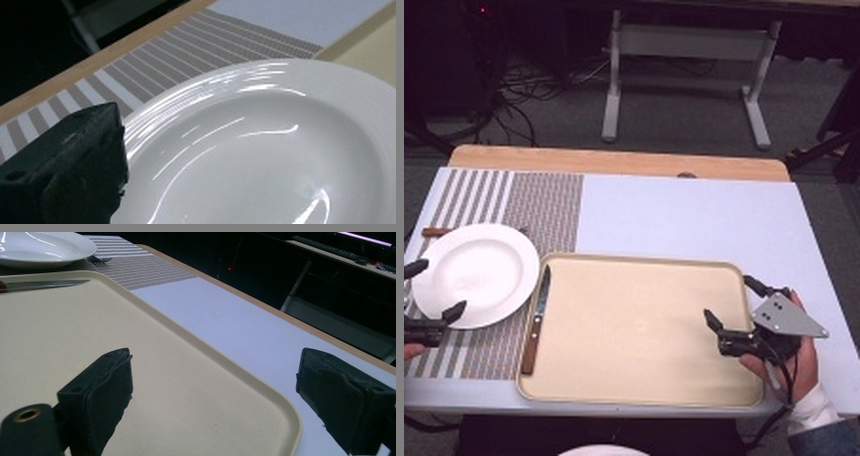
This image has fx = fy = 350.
distance from camera to pixel (x=18, y=119): 0.389 m
distance from camera to the plate at (x=268, y=190): 0.203 m
distance from camera to pixel (x=288, y=38): 0.341 m
